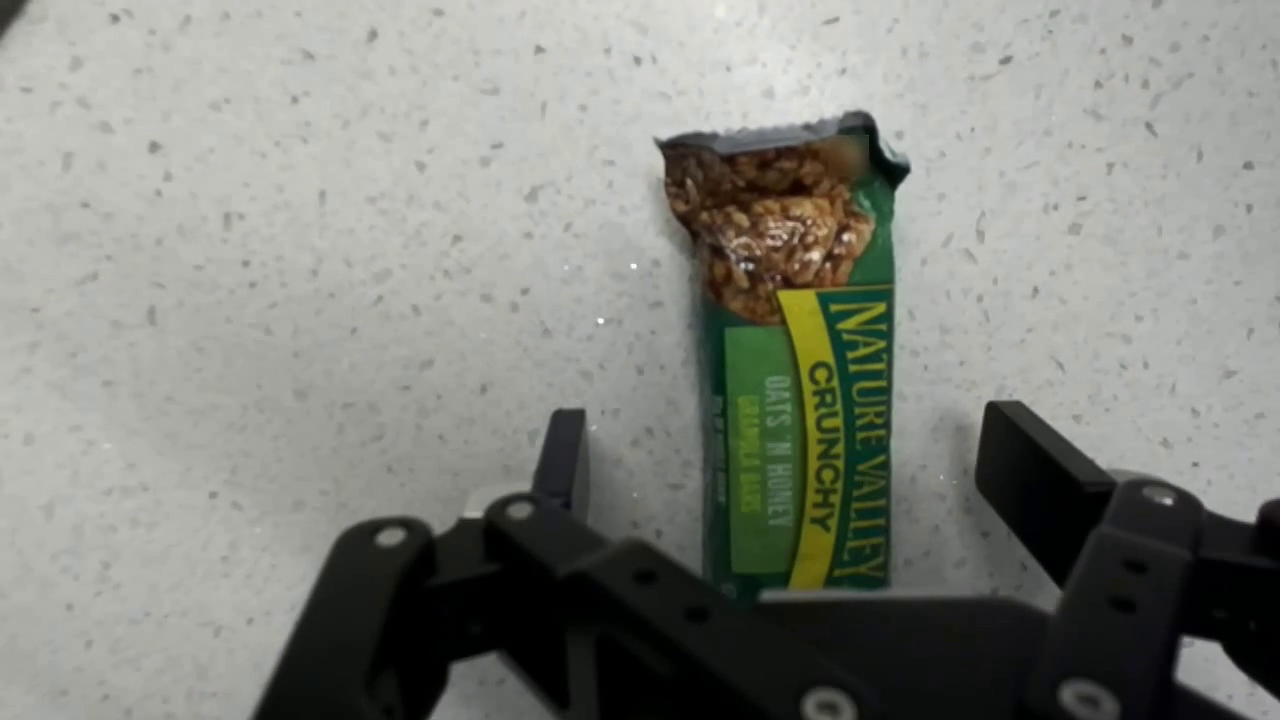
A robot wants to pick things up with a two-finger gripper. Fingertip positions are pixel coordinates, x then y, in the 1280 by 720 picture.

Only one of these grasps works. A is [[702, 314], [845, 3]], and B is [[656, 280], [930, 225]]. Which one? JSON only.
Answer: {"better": "B", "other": "finger_hits_object"}

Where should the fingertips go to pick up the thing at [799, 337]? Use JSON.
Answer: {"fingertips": [[650, 372], [924, 341]]}

